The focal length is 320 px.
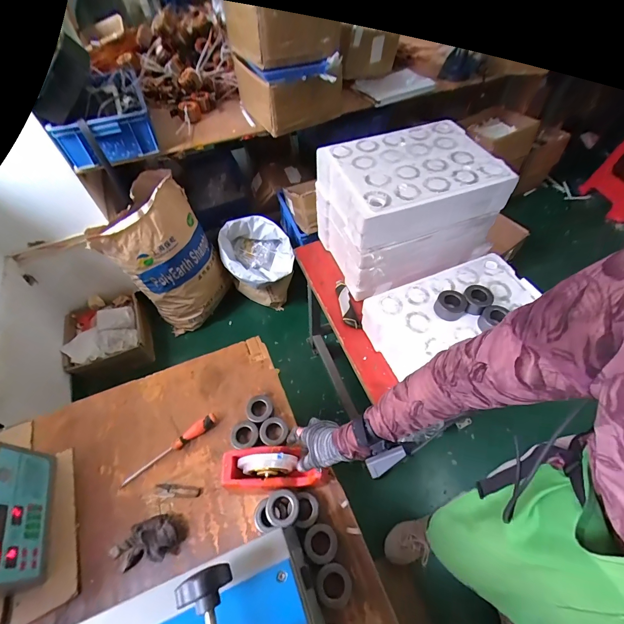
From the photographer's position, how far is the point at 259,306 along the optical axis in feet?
5.413

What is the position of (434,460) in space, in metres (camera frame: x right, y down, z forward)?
(0.470, 0.567, 1.241)

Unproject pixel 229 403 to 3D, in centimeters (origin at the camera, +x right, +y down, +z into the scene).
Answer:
(-19.6, 21.7, 77.0)

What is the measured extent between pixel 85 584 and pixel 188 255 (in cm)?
106.1

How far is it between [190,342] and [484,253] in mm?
1323

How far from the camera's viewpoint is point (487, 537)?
19.10 inches

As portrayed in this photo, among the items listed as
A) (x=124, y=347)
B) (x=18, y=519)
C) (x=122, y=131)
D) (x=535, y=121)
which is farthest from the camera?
(x=535, y=121)

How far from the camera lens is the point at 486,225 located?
0.804 metres

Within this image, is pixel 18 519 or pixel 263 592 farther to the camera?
pixel 18 519

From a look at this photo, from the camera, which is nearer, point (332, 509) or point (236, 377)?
point (332, 509)

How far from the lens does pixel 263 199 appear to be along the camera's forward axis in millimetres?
1699

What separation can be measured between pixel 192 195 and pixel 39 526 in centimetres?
172.3

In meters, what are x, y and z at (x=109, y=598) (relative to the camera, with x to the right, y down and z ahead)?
(-0.363, 0.512, 0.581)

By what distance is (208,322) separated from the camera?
162.0cm

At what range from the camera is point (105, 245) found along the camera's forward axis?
46.08 inches

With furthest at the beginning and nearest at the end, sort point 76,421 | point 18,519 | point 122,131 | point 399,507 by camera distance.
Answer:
point 399,507 > point 122,131 > point 76,421 > point 18,519

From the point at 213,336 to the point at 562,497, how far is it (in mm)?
1471

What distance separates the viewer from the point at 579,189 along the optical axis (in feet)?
7.079

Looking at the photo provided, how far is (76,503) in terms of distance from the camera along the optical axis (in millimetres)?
663

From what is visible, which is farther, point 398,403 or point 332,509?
point 332,509

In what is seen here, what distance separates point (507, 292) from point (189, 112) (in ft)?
4.137

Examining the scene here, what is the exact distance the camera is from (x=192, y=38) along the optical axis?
4.289ft

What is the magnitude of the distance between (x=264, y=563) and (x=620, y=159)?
8.477 feet
